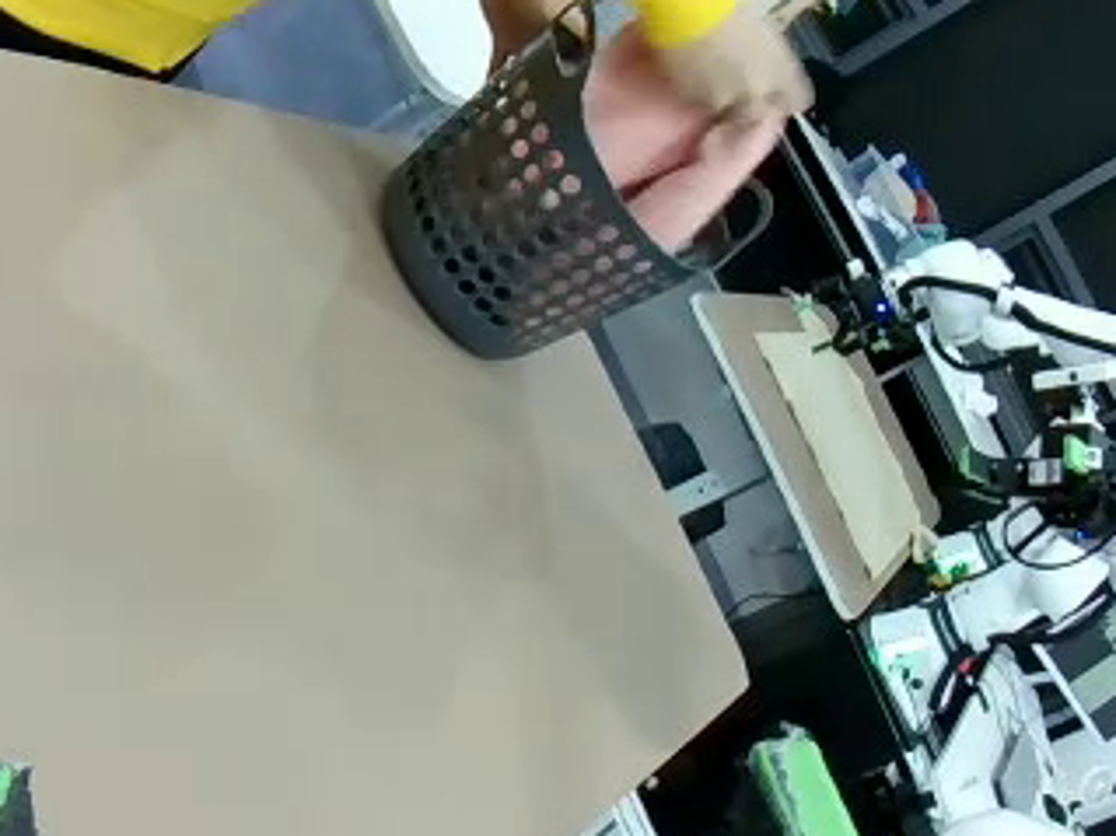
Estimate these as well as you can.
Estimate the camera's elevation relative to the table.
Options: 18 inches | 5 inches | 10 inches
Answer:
18 inches
